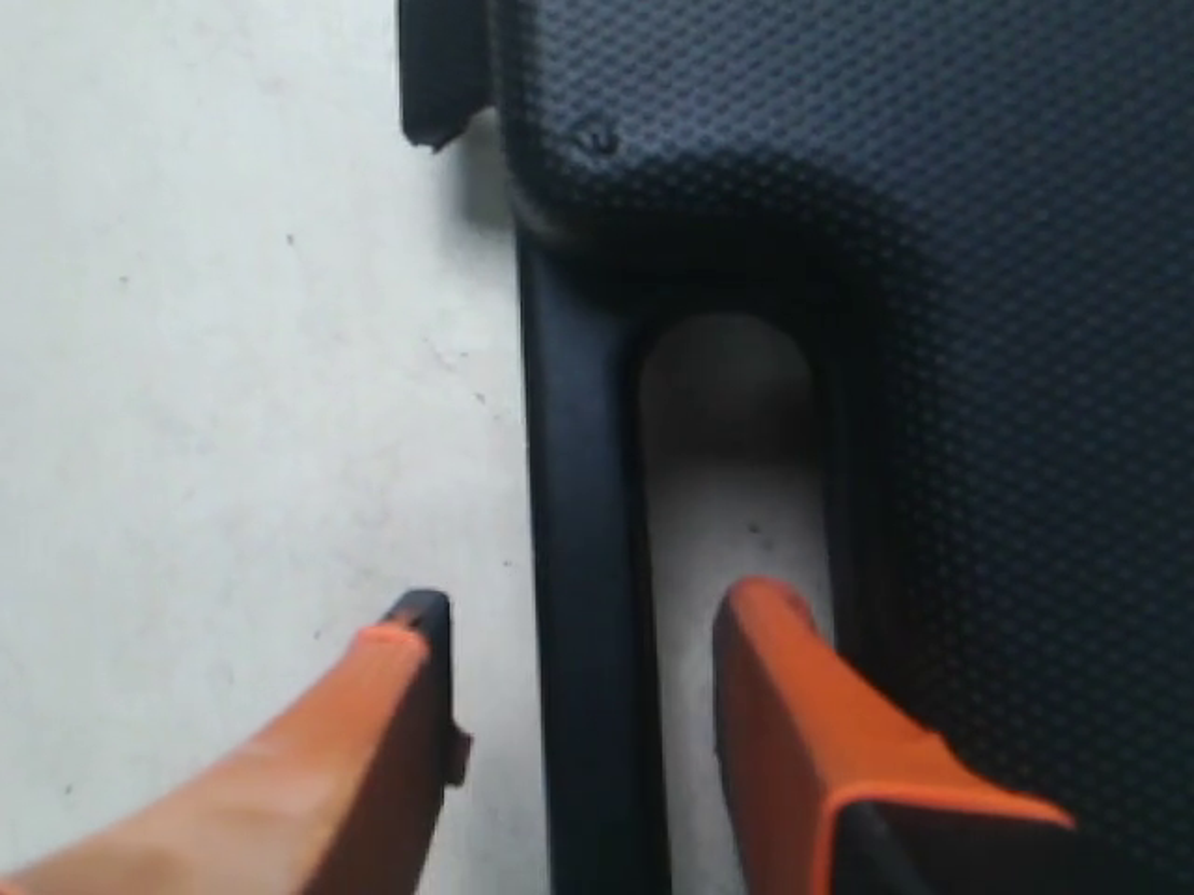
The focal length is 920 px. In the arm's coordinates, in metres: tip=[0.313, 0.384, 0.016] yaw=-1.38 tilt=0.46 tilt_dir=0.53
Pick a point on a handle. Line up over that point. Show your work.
Handle: pixel (588, 468)
Spot straight below the gripper: (590, 650)
Error right in the image ~ 0.002 m
Error up in the image ~ 0.023 m
Image right, in the arm's axes = (cos(yaw), sin(yaw)) = (cos(-1.38), sin(-1.38)) = (0.190, -0.982)
Image up, in the arm's axes = (-sin(yaw), cos(yaw)) = (0.982, 0.190)
Move = error right * image right + error up * image up = 0.002 * (0.190, -0.982) + 0.023 * (0.982, 0.190) = (0.023, 0.002) m
New position = tip + move = (0.313, 0.384) + (0.023, 0.002) = (0.336, 0.386) m
Length of the move = sqrt(0.023**2 + 0.002**2) = 0.023 m
Already lined up (within 0.02 m)? 0.023 >= 0.02, so no
